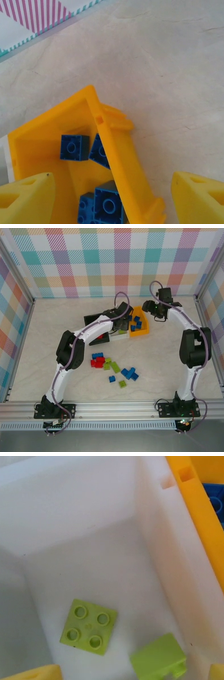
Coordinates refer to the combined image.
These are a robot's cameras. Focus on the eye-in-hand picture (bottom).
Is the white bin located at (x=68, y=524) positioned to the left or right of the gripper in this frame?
left
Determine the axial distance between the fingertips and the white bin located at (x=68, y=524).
9.7 centimetres
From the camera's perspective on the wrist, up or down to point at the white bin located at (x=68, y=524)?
up
